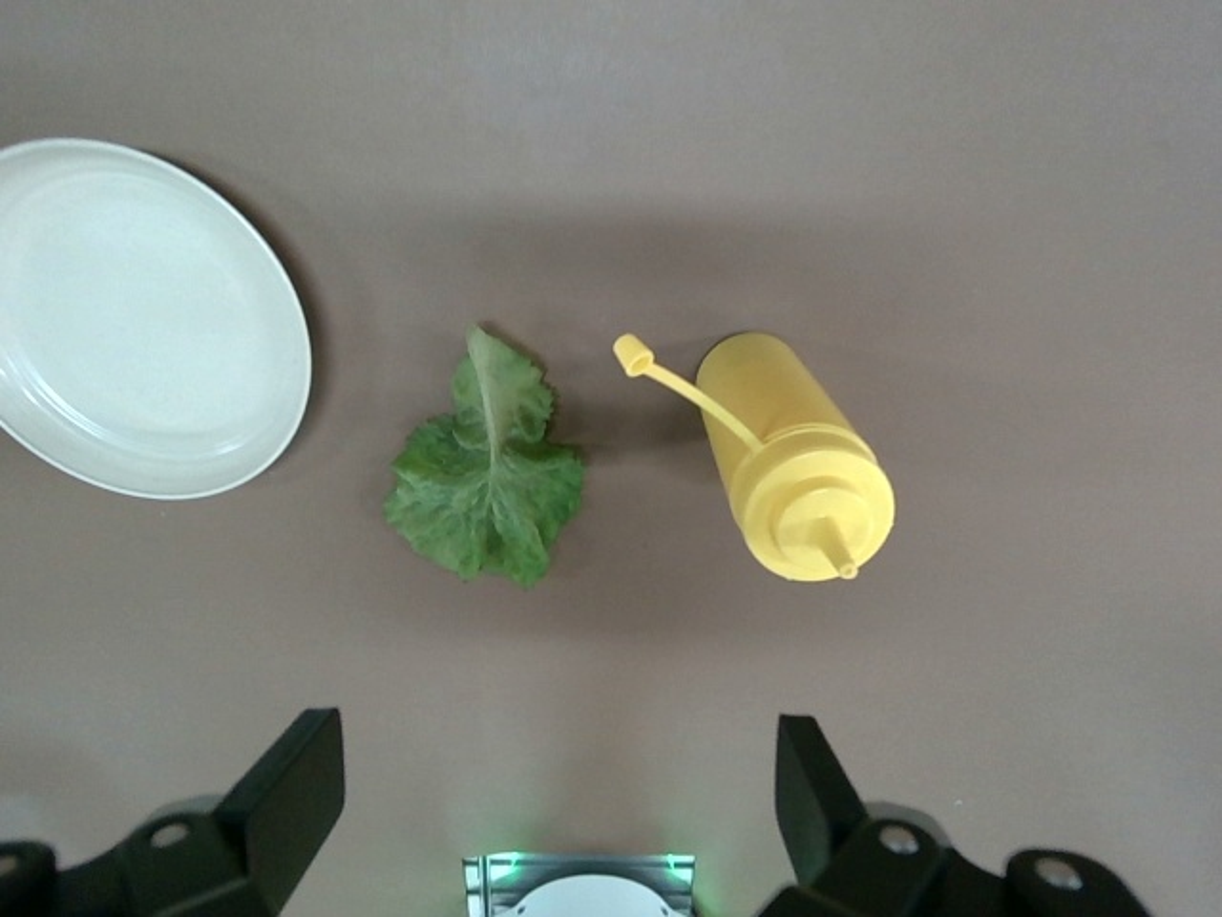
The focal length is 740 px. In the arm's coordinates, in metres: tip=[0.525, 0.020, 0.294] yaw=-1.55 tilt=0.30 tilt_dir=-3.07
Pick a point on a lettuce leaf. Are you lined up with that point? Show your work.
Lettuce leaf: at (485, 470)
Where the gripper would land: (584, 360)
Error right in the image ≈ -0.060 m
Error up in the image ≈ -0.063 m
Image right, in the arm's axes = (cos(yaw), sin(yaw)) = (cos(-1.55), sin(-1.55)) = (0.021, -1.000)
Image up, in the arm's axes = (-sin(yaw), cos(yaw)) = (1.000, 0.021)
Move = error right · image right + error up · image up = -0.060 · (0.021, -1.000) + (-0.063) · (1.000, 0.021) = (-0.064, 0.059) m
Target = tip + move = (0.525, 0.020) + (-0.064, 0.059) = (0.461, 0.079) m
Length of the move = √((-0.064)² + 0.059²) = 0.087 m
Lined up (within 0.02 m)? 0.087 ≥ 0.02, so no
